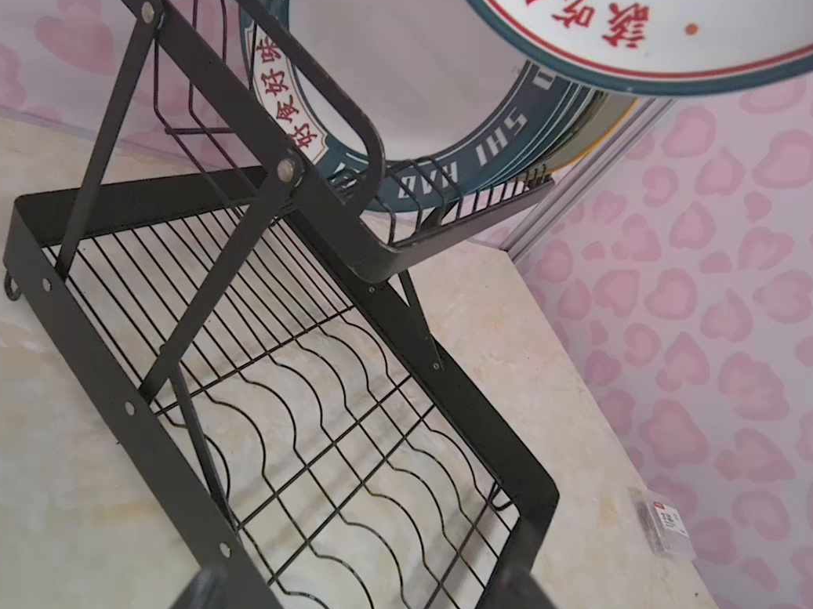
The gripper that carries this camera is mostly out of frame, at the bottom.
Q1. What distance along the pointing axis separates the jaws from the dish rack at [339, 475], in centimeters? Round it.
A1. 25 cm in the pointing direction.

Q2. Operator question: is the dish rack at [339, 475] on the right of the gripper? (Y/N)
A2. N

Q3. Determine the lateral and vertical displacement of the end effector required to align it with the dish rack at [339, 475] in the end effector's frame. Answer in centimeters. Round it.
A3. Move 1 cm left and 22 cm down.

